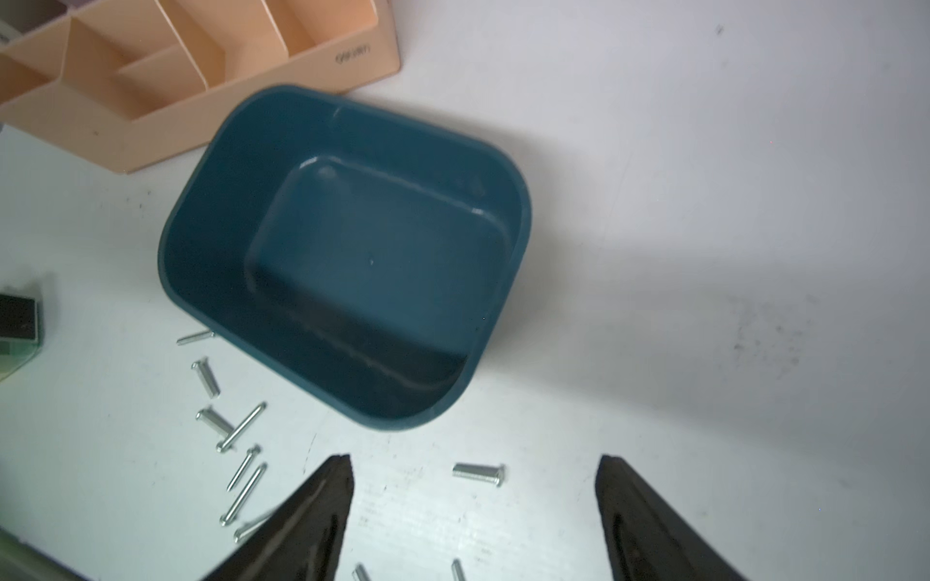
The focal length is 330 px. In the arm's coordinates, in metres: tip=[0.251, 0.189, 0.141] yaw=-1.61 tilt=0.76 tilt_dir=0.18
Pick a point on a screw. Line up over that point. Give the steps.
Screw: at (466, 470)
Spot straight below the gripper: (507, 426)
Error right in the picture ≈ -0.029 m
Error up in the picture ≈ -0.027 m
Picture right, in the arm's axes = (cos(yaw), sin(yaw)) = (cos(-1.61), sin(-1.61)) = (-0.039, -0.999)
Picture up, in the arm's axes = (-sin(yaw), cos(yaw)) = (0.999, -0.039)
Move = error right · picture right + error up · picture up = -0.029 · (-0.039, -0.999) + (-0.027) · (0.999, -0.039) = (-0.026, 0.030) m
Goal = tip + move = (0.251, 0.189) + (-0.026, 0.030) = (0.225, 0.219) m
Length of the move = √((-0.026)² + 0.030²) = 0.040 m
Already lined up (within 0.02 m)? 0.040 ≥ 0.02, so no
